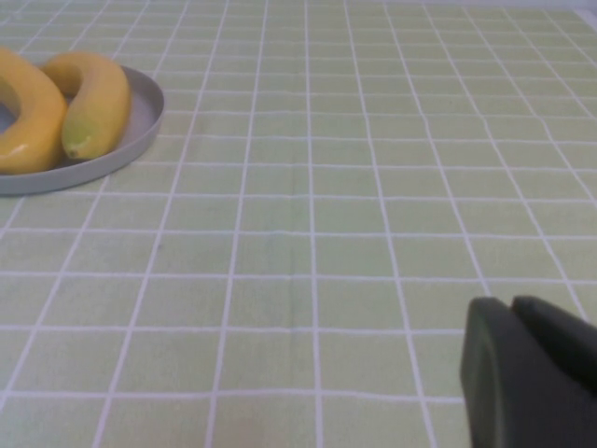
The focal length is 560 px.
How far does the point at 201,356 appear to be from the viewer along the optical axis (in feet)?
0.92

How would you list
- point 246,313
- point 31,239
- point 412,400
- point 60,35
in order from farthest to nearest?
point 60,35, point 31,239, point 246,313, point 412,400

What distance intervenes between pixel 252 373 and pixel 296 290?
6.2 centimetres

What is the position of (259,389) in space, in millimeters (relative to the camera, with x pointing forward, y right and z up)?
(268, -15, -76)

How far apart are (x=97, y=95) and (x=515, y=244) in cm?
30.9

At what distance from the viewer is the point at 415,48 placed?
620mm

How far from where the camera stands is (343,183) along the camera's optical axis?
40.8cm

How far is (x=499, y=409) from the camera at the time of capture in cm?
7.9

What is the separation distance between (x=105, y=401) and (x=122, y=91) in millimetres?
262

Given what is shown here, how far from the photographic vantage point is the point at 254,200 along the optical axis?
1.269 ft

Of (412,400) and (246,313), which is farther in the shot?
(246,313)

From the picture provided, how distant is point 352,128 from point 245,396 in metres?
0.28

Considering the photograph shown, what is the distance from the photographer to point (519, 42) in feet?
2.14

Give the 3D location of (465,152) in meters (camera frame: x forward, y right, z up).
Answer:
(0.451, 0.140, 0.062)

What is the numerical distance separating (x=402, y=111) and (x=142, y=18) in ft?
1.10

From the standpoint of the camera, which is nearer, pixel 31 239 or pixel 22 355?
pixel 22 355

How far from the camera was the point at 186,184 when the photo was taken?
1.302 feet

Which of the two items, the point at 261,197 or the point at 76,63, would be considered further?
the point at 76,63

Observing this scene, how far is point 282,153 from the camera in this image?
0.44m

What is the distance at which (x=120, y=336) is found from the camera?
0.29 metres

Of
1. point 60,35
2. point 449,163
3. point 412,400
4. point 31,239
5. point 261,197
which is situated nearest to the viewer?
point 412,400

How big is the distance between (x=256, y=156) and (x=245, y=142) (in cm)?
2.3

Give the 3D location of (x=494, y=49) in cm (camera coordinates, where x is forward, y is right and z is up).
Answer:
(63.1, 22.7, 20.2)
